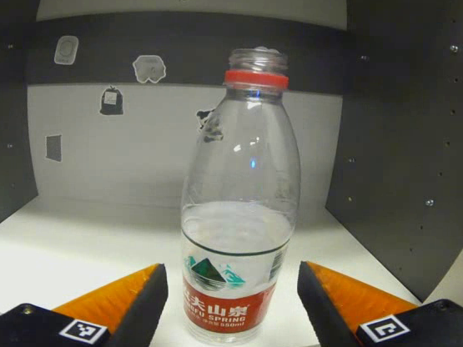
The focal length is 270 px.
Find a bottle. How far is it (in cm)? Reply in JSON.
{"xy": [241, 183], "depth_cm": 11.7}
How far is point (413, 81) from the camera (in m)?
0.225
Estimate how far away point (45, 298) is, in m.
0.157
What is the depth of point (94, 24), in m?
0.311
